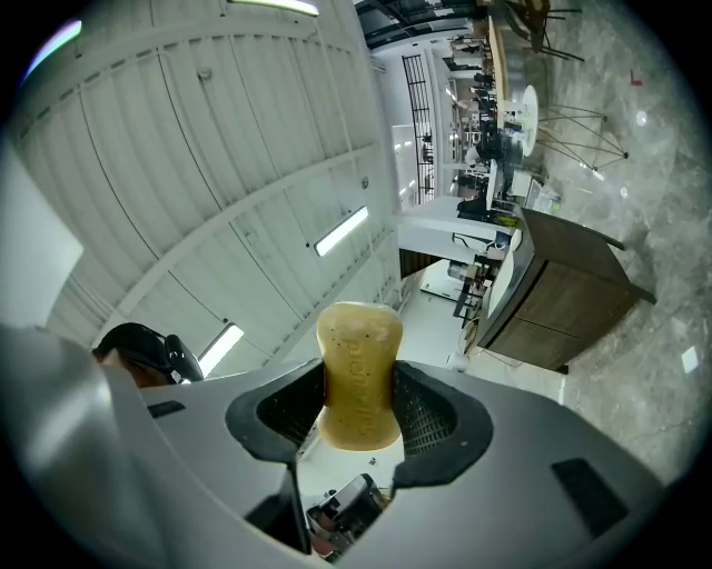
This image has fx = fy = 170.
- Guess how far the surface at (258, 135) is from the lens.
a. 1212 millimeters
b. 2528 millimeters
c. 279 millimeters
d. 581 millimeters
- a. 1212 millimeters
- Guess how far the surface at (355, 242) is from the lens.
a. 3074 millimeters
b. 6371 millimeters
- a. 3074 millimeters
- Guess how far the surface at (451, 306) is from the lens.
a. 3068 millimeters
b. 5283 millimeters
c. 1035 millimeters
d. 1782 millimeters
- b. 5283 millimeters
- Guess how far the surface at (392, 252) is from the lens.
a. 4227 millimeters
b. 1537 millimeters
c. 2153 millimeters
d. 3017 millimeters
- a. 4227 millimeters
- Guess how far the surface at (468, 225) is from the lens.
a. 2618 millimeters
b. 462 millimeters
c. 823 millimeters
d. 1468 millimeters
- a. 2618 millimeters
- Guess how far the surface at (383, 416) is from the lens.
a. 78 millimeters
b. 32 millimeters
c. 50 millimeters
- a. 78 millimeters
